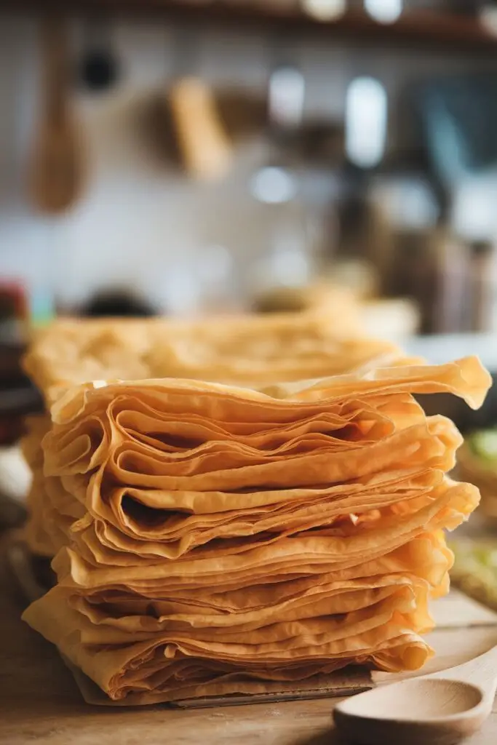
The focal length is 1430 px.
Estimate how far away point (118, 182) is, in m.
2.285
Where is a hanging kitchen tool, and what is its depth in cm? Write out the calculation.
Location: (56, 127)
Edge pixels: (54, 17), (56, 212)
Span in the image = √((56 − 54)² + (212 − 17)²) = 195 px
Actual span ≈ 30.0 cm
Depth = focal length × actual span ÷ span in the image = 1430 × 30.0 ÷ 195 = 220.0 cm
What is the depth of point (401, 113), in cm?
248.4
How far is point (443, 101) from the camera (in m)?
2.463
